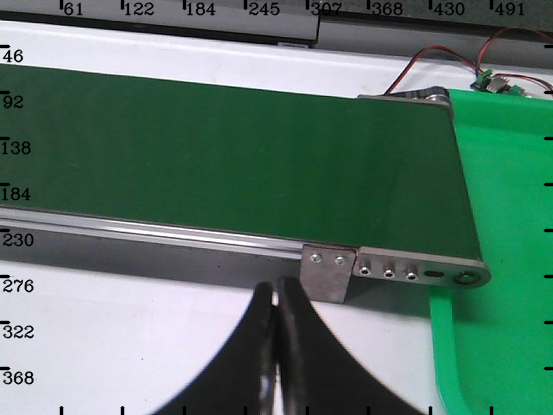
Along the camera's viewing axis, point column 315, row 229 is 272 mm out.
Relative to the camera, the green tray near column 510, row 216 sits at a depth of 366 mm.
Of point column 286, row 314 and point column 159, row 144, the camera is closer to point column 286, row 314.
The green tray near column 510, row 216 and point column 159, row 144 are 296 mm apart.
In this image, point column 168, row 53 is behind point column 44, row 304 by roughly 205 mm.
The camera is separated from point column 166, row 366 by 285 mm.
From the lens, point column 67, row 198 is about 284 mm away.
